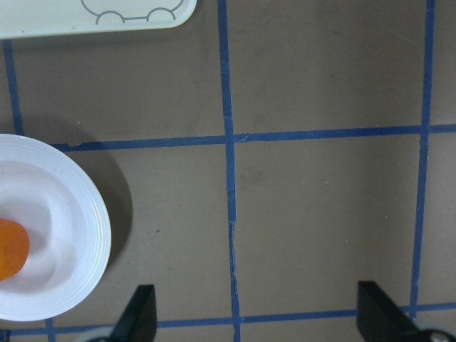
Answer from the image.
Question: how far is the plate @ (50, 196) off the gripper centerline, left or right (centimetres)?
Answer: 22.7 cm to the left

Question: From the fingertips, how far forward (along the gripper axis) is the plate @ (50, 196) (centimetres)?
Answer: approx. 23.6 cm

